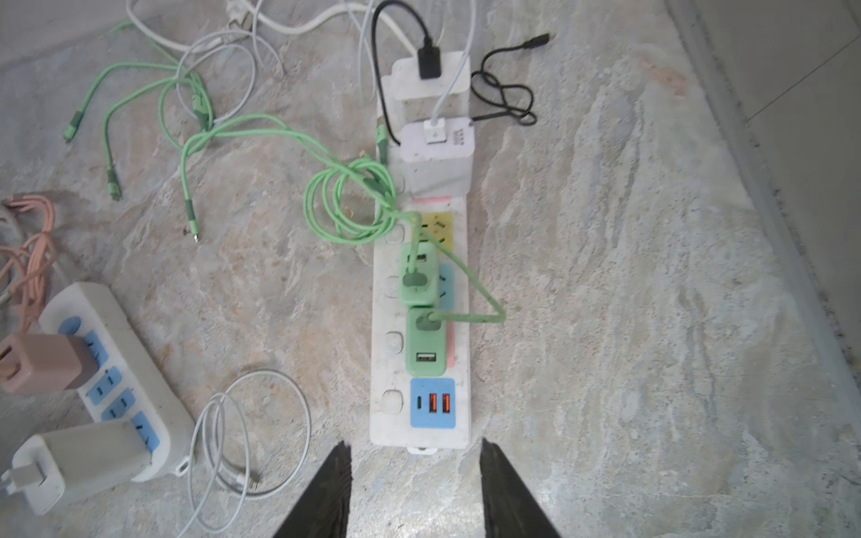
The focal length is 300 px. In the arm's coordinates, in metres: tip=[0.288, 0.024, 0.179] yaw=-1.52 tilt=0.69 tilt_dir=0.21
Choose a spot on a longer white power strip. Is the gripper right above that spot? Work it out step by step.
Longer white power strip: pixel (381, 372)
Where the gripper would land: (442, 397)
Gap right in the picture ≈ -0.048 m
Gap up in the picture ≈ 0.017 m
Picture right, in the arm's axes = (cos(yaw), sin(yaw)) = (cos(-1.52), sin(-1.52)) = (0.051, -0.999)
Picture up, in the arm's axes = (-sin(yaw), cos(yaw)) = (0.999, 0.051)
Move = gap right * picture right + gap up * picture up = -0.048 * (0.051, -0.999) + 0.017 * (0.999, 0.051) = (0.015, 0.049) m
Target = tip + move = (0.288, 0.024) + (0.015, 0.049) = (0.303, 0.073) m
Distance to move = sqrt(0.015^2 + 0.049^2) = 0.051 m
Lined up (within 0.02 m)? 0.051 >= 0.02, so no
